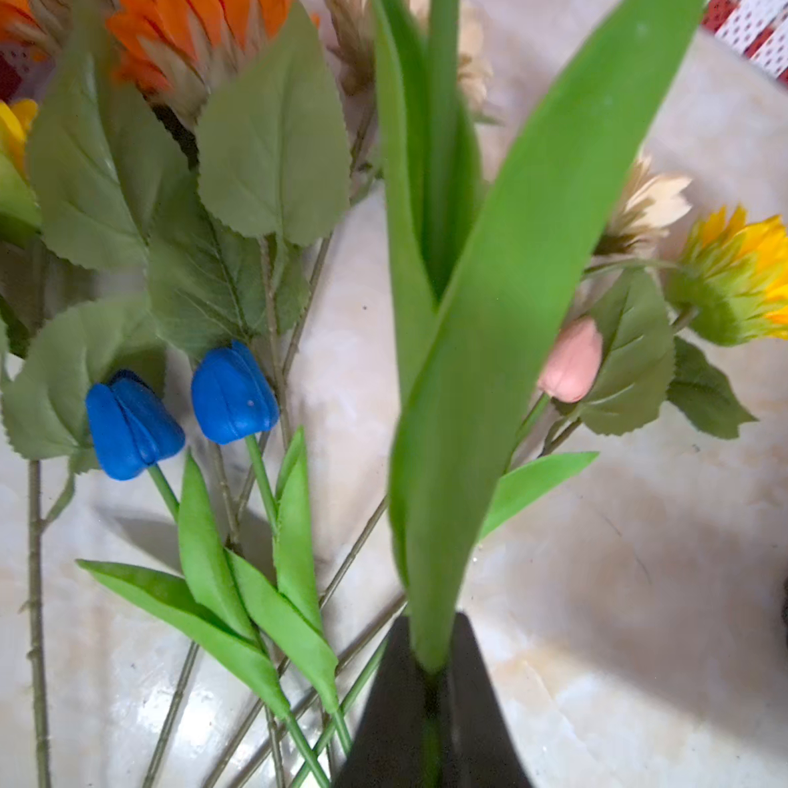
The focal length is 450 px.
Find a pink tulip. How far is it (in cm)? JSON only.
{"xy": [569, 374], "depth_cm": 24.1}
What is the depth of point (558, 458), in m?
0.223
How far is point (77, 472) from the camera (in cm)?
20.2
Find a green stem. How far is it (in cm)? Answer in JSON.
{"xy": [253, 441], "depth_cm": 20.5}
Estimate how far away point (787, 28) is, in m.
0.334
